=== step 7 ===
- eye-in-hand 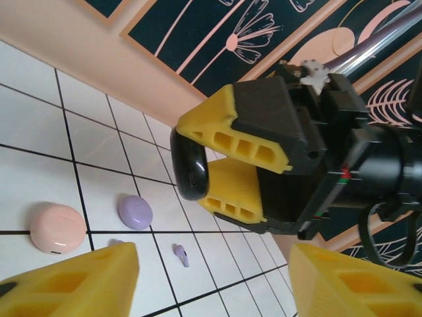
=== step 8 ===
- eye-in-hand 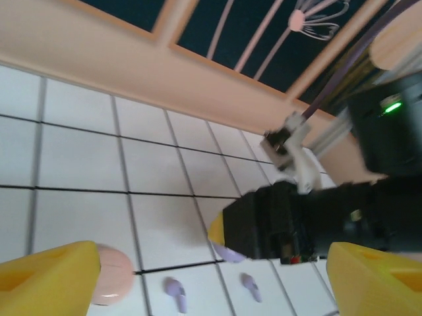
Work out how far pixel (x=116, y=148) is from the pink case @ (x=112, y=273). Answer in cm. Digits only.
18
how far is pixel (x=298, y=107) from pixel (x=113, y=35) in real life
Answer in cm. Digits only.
47
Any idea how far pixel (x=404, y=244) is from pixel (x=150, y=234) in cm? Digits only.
24
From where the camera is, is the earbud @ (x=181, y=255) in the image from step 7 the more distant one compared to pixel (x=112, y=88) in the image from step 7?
No
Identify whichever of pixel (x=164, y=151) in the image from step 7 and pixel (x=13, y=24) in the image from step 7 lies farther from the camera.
pixel (x=164, y=151) in the image from step 7
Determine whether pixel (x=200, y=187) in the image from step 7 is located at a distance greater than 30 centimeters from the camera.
No
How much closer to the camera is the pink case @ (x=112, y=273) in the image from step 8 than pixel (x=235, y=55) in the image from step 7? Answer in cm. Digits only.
38
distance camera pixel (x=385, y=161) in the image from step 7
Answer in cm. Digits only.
15
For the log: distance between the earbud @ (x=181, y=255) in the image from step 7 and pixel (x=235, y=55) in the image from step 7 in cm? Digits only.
47
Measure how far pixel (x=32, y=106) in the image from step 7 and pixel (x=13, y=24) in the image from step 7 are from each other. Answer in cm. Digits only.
15
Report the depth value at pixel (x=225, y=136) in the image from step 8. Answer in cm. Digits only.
56
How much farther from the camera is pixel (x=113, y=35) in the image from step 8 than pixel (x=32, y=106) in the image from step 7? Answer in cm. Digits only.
6
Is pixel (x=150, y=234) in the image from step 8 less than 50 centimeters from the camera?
Yes
